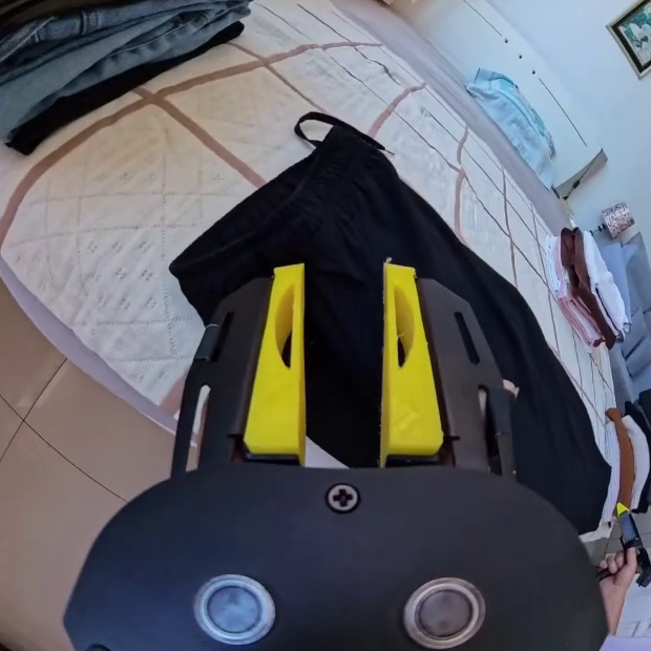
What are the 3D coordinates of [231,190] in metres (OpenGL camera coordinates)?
(-0.076, 0.105, -0.211)

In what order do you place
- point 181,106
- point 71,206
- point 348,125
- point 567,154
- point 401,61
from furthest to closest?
point 567,154 → point 401,61 → point 348,125 → point 181,106 → point 71,206

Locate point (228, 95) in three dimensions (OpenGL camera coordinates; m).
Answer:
(-0.107, 0.239, -0.238)

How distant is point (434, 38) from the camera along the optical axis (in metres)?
1.200

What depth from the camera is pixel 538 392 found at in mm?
350

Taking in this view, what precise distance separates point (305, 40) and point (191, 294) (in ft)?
1.752

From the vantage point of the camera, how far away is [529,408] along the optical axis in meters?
0.334

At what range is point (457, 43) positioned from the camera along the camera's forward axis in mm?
1181

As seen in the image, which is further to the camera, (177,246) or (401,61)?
(401,61)

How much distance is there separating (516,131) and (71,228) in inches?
78.35

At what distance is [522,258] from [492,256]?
17.9 centimetres

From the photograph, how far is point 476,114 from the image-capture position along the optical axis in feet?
3.149

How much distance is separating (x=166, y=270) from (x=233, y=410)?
0.142 meters

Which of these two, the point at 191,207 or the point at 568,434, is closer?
the point at 191,207

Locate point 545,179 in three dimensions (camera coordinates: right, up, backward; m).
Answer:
(1.387, 0.850, -1.364)

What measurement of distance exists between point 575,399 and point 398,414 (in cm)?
58.5

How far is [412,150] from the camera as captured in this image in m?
0.416

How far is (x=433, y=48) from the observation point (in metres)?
1.143

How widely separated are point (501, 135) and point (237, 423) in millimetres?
1711

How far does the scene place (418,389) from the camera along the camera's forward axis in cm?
7.6

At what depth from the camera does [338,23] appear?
0.504 m

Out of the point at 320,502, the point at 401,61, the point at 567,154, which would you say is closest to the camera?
the point at 320,502

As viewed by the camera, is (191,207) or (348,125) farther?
(348,125)
